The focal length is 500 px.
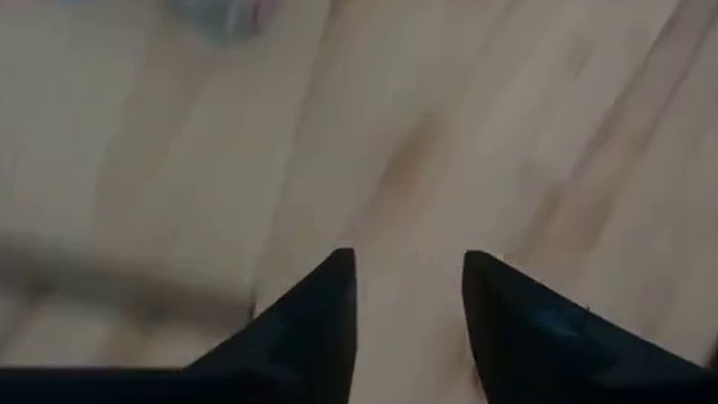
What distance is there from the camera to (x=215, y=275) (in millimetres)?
232

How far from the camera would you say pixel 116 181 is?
0.743ft

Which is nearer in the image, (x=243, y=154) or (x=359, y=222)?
(x=243, y=154)

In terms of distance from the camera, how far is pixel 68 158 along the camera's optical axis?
0.732 ft

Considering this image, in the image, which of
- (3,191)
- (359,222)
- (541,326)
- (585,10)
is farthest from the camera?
(585,10)

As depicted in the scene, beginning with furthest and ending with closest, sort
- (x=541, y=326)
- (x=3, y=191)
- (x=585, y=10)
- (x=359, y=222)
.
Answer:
(x=585, y=10)
(x=359, y=222)
(x=3, y=191)
(x=541, y=326)

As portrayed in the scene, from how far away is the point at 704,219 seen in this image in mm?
468

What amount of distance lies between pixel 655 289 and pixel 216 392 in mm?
502

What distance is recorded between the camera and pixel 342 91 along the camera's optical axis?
1.333ft

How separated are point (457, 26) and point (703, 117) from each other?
269mm

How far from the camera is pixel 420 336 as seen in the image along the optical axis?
1.313ft

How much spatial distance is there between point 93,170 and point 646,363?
22.8 centimetres

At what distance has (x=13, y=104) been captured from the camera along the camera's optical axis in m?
0.220

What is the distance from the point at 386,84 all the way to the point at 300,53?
0.574 ft

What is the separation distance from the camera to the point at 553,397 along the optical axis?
6.6cm

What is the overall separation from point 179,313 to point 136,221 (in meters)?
0.046

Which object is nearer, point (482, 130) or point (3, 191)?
point (3, 191)

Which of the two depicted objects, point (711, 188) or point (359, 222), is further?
point (711, 188)

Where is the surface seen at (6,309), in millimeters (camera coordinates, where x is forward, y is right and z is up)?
(221, -154, -47)

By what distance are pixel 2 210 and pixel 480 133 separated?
0.340m

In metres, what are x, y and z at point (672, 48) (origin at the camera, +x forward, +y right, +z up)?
(0.483, 0.313, 0.153)

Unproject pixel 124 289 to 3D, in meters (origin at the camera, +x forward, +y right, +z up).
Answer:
(0.223, -0.104, -0.038)

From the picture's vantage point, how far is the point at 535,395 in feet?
0.233
